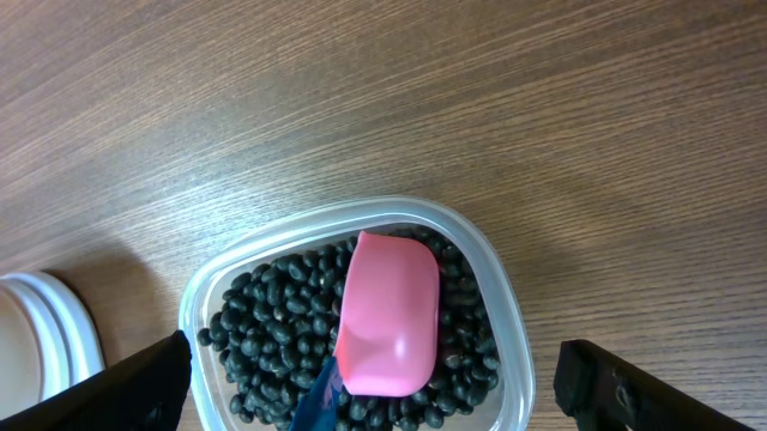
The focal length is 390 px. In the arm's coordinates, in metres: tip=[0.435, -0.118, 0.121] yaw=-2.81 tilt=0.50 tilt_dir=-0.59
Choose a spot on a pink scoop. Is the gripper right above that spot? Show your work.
Pink scoop: at (387, 331)
Going straight down, the gripper lands at: (437, 289)
Gap right in the image ≈ -0.017 m
Gap up in the image ≈ -0.014 m
Image right, in the arm's axes = (cos(yaw), sin(yaw)) = (cos(-2.81), sin(-2.81)) = (-0.946, -0.326)
Image up, in the arm's axes = (-sin(yaw), cos(yaw)) = (0.326, -0.946)
Move = gap right × image right + gap up × image up = -0.017 × (-0.946, -0.326) + (-0.014) × (0.326, -0.946) = (0.012, 0.019) m
Goal = tip + move = (0.435, -0.118) + (0.012, 0.019) = (0.447, -0.099) m
Length of the move = √(0.012² + 0.019²) = 0.022 m
Lined up (within 0.02 m)? 0.022 ≥ 0.02, so no
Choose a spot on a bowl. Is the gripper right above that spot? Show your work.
Bowl: at (324, 225)
Going straight down, the gripper lands at: (437, 289)
Gap right in the image ≈ -0.049 m
Gap up in the image ≈ 0.026 m
Image right, in the arm's axes = (cos(yaw), sin(yaw)) = (cos(-2.81), sin(-2.81)) = (-0.946, -0.326)
Image up, in the arm's axes = (-sin(yaw), cos(yaw)) = (0.326, -0.946)
Move = gap right × image right + gap up × image up = -0.049 × (-0.946, -0.326) + 0.026 × (0.326, -0.946) = (0.055, -0.009) m
Goal = tip + move = (0.435, -0.118) + (0.055, -0.009) = (0.490, -0.127) m
Length of the move = √(0.055² + (-0.009)²) = 0.056 m
Lined up (within 0.02 m)? 0.056 ≥ 0.02, so no
